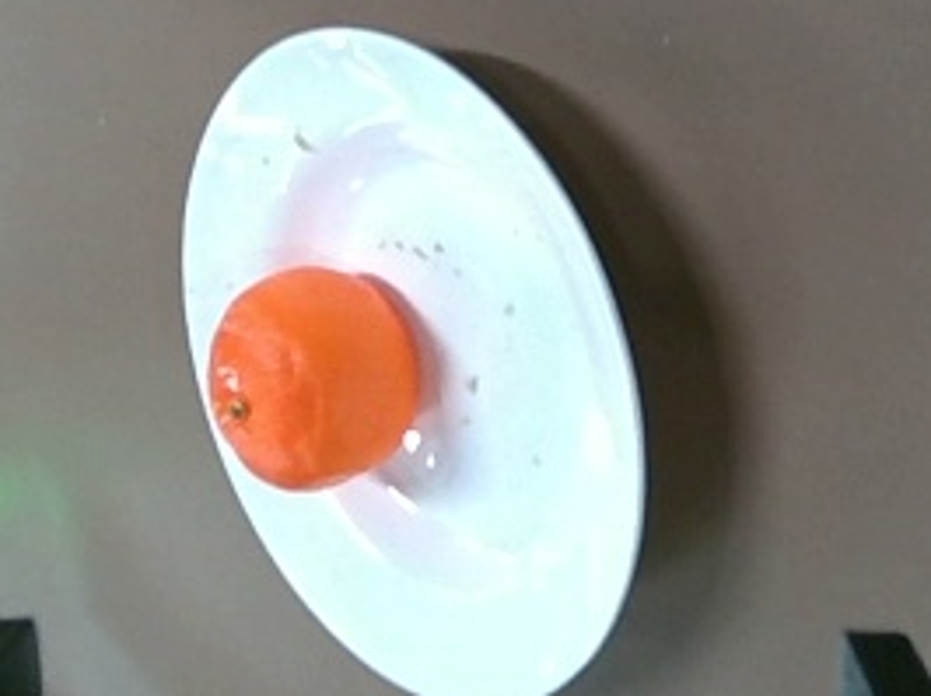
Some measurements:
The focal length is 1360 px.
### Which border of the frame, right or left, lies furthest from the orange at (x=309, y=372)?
right

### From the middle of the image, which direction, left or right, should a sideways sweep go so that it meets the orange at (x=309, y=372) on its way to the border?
left

